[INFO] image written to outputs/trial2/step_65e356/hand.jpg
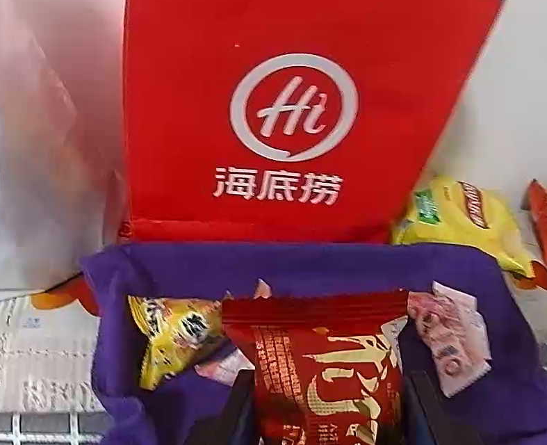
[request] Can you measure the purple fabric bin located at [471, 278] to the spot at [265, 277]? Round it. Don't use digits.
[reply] twenty centimetres
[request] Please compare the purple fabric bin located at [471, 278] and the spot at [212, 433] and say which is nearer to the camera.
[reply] the spot at [212, 433]
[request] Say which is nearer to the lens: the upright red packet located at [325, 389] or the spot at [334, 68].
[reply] the upright red packet located at [325, 389]
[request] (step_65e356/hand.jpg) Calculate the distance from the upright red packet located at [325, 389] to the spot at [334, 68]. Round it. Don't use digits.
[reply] twenty-one centimetres
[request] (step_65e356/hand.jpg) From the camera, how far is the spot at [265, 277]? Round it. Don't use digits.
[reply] thirty-five centimetres
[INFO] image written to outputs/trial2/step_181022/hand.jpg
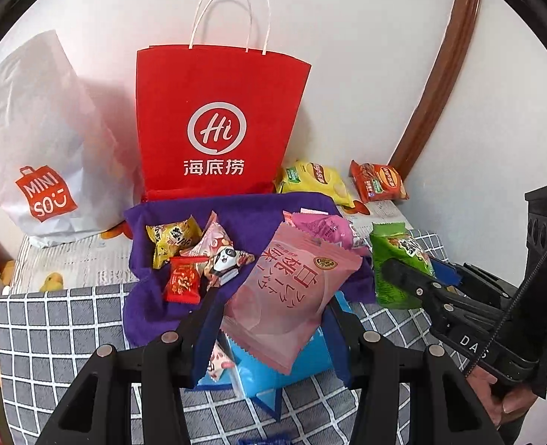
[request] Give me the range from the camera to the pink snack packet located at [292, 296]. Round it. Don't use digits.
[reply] ten centimetres
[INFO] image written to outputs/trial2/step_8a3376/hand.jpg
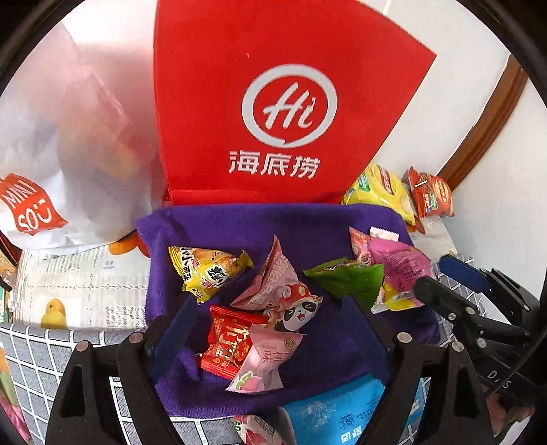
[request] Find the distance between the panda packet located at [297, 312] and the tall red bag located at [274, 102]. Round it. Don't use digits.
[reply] eighteen centimetres
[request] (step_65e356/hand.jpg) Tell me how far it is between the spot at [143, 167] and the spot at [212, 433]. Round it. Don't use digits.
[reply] twenty-four centimetres
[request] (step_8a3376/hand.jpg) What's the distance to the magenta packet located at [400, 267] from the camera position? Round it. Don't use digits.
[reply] twenty-two centimetres
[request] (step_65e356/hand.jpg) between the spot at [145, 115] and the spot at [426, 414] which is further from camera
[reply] the spot at [145, 115]
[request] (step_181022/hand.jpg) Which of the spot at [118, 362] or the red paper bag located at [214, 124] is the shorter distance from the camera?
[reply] the spot at [118, 362]
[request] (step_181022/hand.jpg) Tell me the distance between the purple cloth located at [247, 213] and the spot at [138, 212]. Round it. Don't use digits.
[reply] eighteen centimetres
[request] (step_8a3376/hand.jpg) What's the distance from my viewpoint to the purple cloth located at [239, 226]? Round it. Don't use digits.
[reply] twenty-four centimetres
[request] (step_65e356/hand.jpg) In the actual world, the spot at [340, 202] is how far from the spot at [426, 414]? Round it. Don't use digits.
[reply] twenty-six centimetres
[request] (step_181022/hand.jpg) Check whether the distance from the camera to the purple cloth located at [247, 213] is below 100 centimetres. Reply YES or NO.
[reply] YES
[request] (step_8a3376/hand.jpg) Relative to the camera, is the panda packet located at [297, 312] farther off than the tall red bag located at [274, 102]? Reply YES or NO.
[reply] YES
